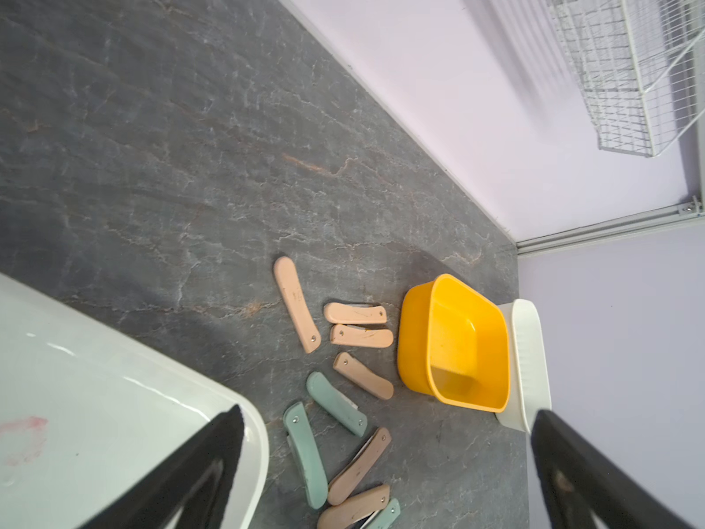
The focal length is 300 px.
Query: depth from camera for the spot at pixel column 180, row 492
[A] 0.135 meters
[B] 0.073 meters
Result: [B] 0.073 meters
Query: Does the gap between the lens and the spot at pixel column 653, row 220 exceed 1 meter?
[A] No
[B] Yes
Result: [A] No
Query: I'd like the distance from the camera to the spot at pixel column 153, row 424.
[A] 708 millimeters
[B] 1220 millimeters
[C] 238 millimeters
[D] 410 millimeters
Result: [C] 238 millimeters
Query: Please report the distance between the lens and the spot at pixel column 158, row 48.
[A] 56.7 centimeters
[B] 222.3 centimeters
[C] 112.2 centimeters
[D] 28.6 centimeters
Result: [D] 28.6 centimeters
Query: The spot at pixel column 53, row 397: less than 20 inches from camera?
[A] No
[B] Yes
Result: [B] Yes
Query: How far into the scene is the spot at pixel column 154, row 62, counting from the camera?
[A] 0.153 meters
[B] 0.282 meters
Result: [B] 0.282 meters
